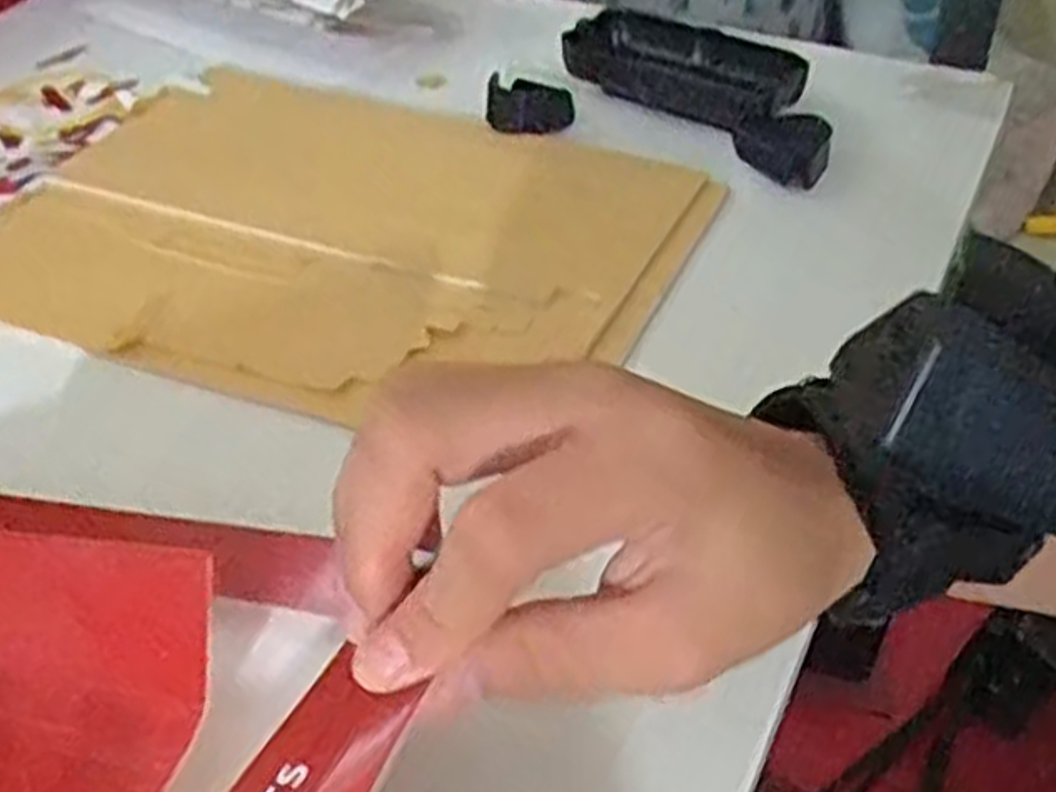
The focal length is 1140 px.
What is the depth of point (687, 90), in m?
0.507
